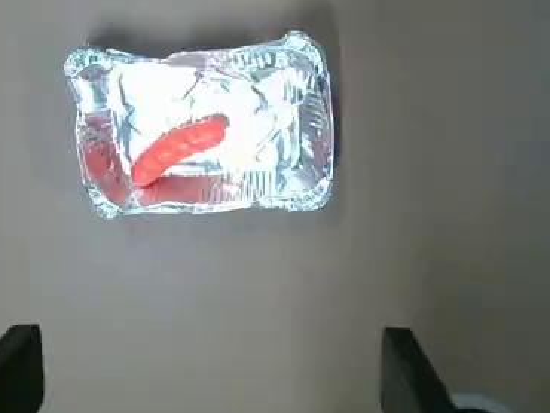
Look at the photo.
Input: The red-orange sausage is where the foil pan located at x=271, y=162 has to end up. Which way does it move, left or right?
Output: left
Input: Considering the gripper fingers open to 6 cm, is the foil pan located at x=271, y=162 narrow enough to fit between them? (Y/N)
Output: N
